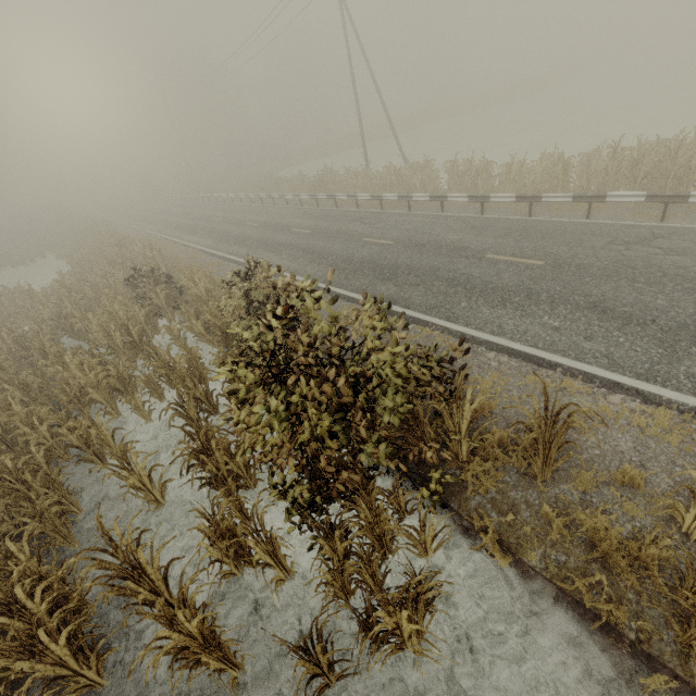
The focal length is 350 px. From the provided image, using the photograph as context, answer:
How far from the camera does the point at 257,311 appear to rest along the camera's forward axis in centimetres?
980

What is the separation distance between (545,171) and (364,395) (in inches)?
622

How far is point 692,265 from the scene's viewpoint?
26.9 ft

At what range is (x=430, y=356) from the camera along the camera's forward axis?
4211 millimetres

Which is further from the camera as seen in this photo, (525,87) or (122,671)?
(525,87)

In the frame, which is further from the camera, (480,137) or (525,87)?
(525,87)

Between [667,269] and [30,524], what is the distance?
553 inches

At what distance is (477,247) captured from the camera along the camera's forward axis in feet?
38.7

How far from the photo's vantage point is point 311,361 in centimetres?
410

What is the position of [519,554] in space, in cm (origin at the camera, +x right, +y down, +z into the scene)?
(234, 282, 475)

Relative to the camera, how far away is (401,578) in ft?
16.7

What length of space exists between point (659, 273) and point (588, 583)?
7.57 metres

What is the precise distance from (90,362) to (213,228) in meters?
17.4

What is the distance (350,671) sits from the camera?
4348 mm

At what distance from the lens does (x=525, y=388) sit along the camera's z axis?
22.3ft

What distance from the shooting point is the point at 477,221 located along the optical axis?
45.7ft

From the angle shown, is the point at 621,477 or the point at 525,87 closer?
the point at 621,477

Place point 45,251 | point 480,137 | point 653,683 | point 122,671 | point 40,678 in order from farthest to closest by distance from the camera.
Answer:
point 45,251 > point 480,137 > point 122,671 > point 40,678 > point 653,683

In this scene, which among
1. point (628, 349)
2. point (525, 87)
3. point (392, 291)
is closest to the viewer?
point (628, 349)

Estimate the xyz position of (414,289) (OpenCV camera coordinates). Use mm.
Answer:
(2033, -1769, 10578)

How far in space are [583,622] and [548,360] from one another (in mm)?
4393
